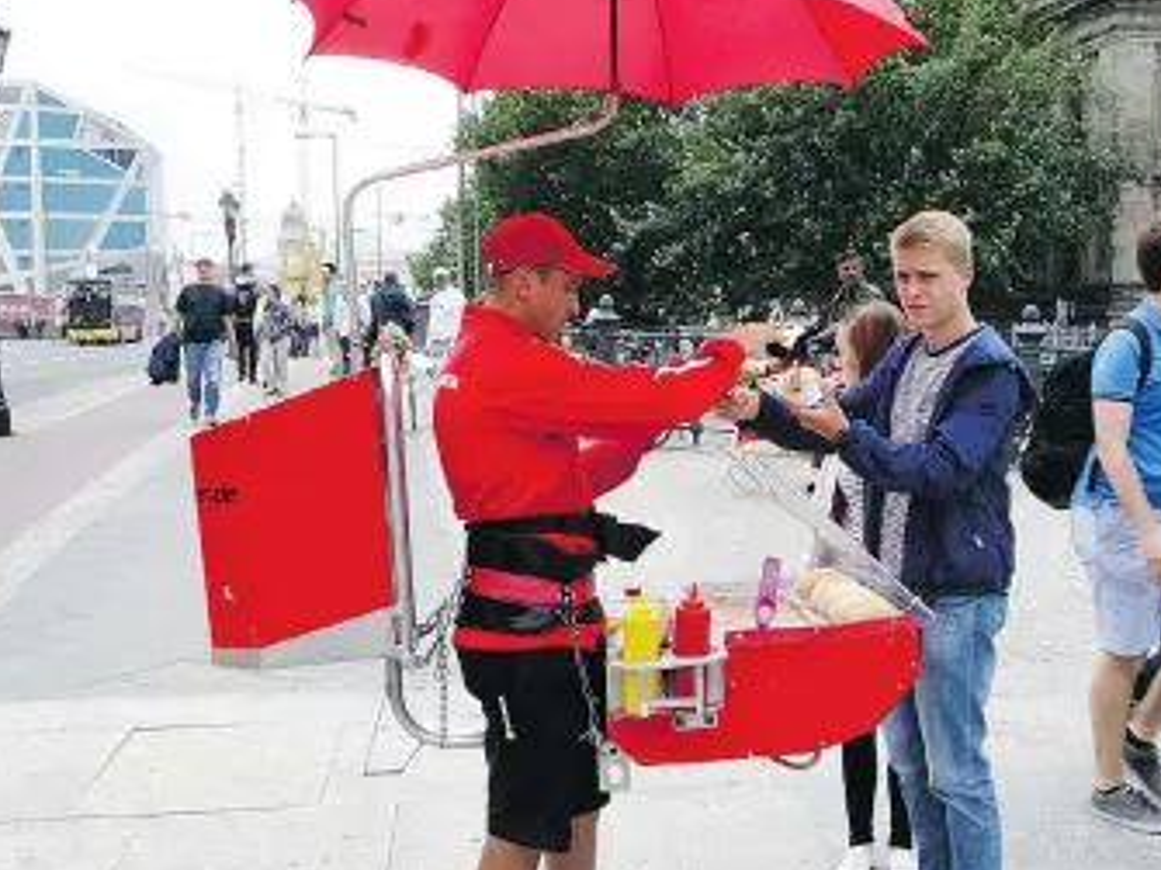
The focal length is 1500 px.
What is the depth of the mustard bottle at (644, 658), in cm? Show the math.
Opposite edges: (639, 588), (639, 715)
Real size: about 28.3 cm
Size in pixels = 715 - 588 = 127 px
Distance from the camera = focal length * real size / size in pixels = 1500 * 28.3 / 127 = 334.3 cm
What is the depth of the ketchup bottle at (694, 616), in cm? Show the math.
Opposite edges: (692, 584), (692, 657)
Real size: about 16.3 cm
Size in pixels = 657 - 584 = 73 px
Distance from the camera = focal length * real size / size in pixels = 1500 * 16.3 / 73 = 334.9 cm
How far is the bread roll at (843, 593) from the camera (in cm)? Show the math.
Opposite edges: (798, 583), (900, 613)
Real size: about 25.4 cm
Size in pixels = sqrt((900 - 798)^2 + (613 - 583)^2) = 106 px
Distance from the camera = focal length * real size / size in pixels = 1500 * 25.4 / 106 = 359.4 cm
